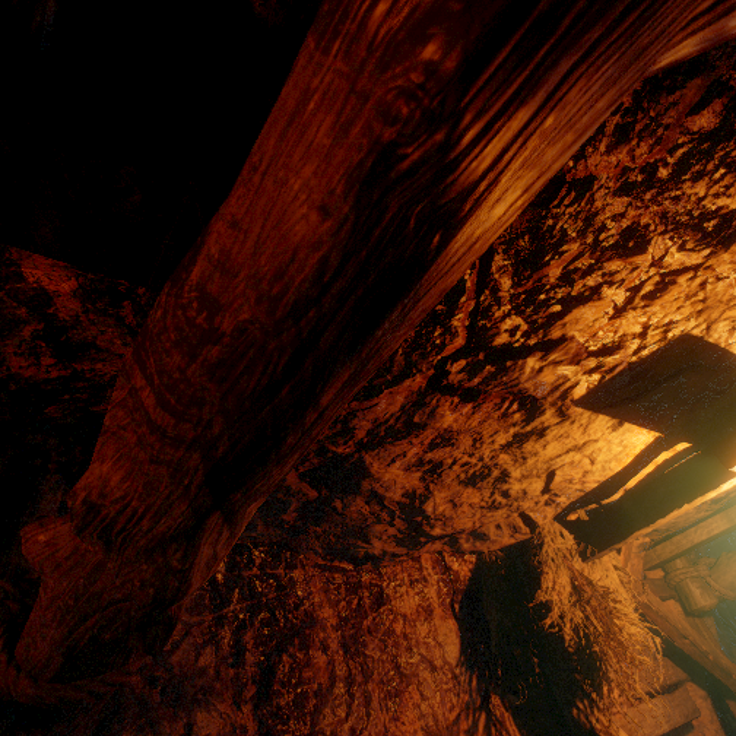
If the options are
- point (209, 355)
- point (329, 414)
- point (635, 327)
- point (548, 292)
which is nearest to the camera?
point (209, 355)

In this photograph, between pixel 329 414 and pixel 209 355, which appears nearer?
pixel 209 355

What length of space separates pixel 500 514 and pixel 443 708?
143cm

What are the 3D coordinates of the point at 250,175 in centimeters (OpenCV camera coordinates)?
(-15, -25, 63)

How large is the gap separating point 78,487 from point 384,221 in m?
0.89

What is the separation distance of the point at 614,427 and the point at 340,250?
10.2 feet

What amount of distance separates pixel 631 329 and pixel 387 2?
6.56 ft

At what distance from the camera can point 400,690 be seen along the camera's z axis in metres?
3.27

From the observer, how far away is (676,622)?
4487 mm

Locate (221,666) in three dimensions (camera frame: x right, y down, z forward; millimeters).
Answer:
(-854, 1756, 2818)

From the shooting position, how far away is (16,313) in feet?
5.20

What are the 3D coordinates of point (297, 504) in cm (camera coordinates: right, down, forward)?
(-42, 83, 289)

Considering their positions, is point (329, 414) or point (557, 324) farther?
point (557, 324)

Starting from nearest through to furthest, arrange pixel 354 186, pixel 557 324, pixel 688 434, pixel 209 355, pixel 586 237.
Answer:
pixel 354 186, pixel 209 355, pixel 586 237, pixel 557 324, pixel 688 434

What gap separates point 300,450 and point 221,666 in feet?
8.41

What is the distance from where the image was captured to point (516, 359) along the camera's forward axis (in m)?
1.99

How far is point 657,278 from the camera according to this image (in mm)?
1798

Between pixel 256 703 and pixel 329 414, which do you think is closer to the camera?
pixel 329 414

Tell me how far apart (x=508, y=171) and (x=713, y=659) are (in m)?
6.02

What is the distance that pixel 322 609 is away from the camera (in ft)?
10.8

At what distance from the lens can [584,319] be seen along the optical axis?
6.19ft

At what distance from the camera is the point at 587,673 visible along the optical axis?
134 inches

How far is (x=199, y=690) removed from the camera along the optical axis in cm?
268
